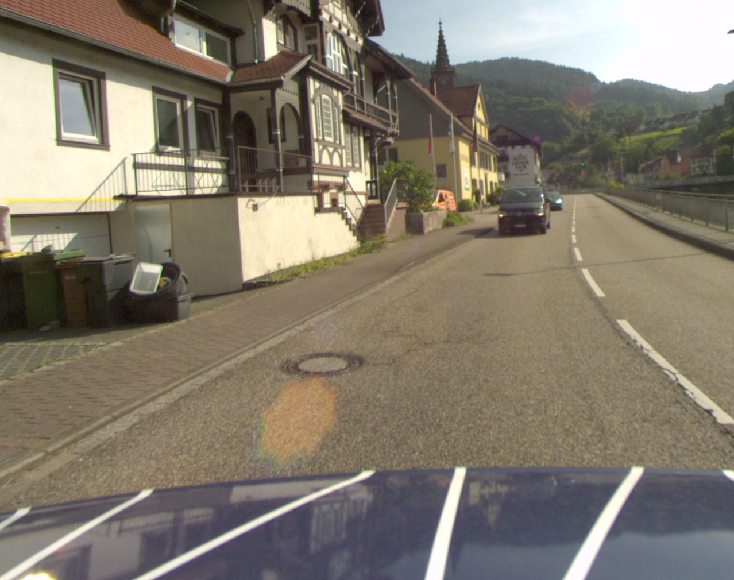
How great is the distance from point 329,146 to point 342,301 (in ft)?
27.9

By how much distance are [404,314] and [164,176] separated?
24.7 ft

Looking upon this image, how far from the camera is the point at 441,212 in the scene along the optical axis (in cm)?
2467

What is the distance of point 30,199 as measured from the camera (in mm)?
9928

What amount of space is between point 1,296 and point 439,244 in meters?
11.8

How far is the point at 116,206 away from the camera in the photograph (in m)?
11.5

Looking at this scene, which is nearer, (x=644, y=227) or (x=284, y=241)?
(x=284, y=241)

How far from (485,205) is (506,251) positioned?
2993 centimetres

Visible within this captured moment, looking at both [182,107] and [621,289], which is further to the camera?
[182,107]

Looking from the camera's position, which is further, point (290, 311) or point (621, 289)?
point (621, 289)

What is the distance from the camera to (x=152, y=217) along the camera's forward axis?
11.4 metres

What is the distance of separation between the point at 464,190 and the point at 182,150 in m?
37.4

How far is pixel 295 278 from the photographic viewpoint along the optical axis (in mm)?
11380

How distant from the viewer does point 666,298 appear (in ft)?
27.3

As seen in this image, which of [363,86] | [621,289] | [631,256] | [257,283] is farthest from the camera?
[363,86]

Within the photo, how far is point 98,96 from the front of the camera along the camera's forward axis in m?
11.0

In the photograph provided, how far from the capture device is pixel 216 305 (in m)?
10.6

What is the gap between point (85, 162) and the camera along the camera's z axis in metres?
10.8

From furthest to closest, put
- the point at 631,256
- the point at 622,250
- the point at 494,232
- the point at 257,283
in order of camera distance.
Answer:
1. the point at 494,232
2. the point at 622,250
3. the point at 631,256
4. the point at 257,283

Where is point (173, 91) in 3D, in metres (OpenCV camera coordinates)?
(-4.41, -4.66, 12.63)

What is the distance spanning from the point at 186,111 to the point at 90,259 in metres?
4.11

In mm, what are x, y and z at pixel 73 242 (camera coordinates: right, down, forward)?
(-5495, -1013, 11257)

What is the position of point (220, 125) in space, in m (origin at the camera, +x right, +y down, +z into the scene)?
(-3.76, -4.38, 14.27)
